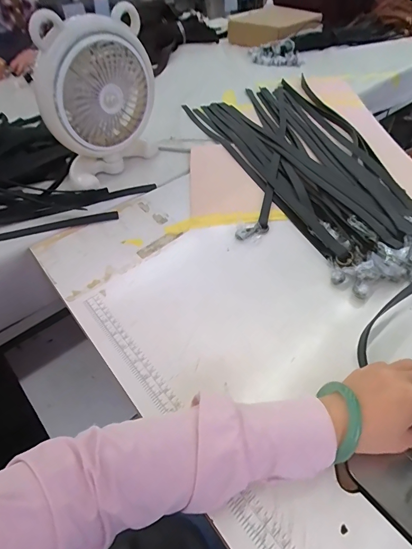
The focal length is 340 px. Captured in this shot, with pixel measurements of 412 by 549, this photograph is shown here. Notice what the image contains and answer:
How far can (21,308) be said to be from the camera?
1.970 ft

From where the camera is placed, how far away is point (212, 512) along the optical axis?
0.937 ft

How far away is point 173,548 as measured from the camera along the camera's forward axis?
49.7 centimetres

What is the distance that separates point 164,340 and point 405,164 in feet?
1.88

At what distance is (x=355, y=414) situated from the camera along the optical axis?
28.0cm

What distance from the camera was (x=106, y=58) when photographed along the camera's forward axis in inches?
22.63

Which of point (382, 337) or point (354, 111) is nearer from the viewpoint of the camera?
point (382, 337)

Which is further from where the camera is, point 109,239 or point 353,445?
point 109,239

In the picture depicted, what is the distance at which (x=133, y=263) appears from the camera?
511mm

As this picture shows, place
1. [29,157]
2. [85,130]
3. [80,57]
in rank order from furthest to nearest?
[29,157] → [85,130] → [80,57]

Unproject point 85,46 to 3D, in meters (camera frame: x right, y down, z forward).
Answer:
(-0.194, -0.368, 0.542)

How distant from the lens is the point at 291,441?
283mm

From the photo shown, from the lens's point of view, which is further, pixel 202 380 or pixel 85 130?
pixel 85 130

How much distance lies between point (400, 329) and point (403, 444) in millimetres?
155

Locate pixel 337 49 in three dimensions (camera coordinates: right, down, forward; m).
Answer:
(0.537, -0.921, 1.372)

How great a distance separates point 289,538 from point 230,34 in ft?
5.49

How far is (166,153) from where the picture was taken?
0.75 m

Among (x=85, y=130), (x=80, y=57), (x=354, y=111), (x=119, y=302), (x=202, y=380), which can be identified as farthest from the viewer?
(x=354, y=111)

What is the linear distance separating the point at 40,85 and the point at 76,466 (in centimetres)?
54.4

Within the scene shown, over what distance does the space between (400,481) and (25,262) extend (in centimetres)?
55.2

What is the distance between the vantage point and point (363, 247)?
45.5 centimetres

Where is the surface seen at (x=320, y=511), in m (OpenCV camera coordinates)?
(0.097, 0.201, 0.285)
